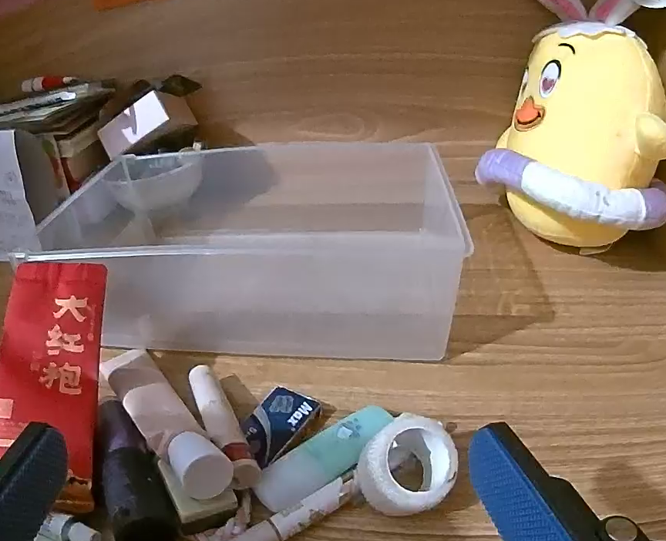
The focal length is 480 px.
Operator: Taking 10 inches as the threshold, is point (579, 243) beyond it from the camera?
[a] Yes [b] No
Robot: a
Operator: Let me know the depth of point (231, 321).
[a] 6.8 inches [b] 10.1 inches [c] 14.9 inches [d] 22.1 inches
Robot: b
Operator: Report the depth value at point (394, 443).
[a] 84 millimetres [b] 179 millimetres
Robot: b
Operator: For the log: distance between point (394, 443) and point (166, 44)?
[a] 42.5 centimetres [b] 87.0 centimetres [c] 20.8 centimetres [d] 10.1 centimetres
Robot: a
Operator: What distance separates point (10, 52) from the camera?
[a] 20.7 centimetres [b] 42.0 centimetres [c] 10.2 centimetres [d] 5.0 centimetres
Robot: b
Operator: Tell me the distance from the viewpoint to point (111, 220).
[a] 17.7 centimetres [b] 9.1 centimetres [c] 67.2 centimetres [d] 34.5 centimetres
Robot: d
